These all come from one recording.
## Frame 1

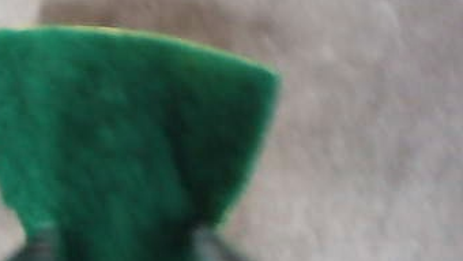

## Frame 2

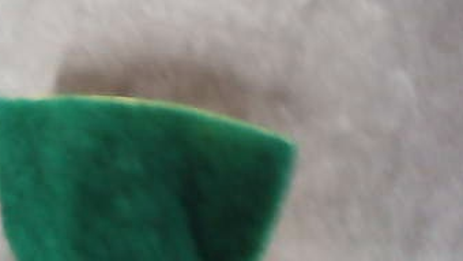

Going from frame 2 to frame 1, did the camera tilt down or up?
Down
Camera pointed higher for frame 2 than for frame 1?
Yes
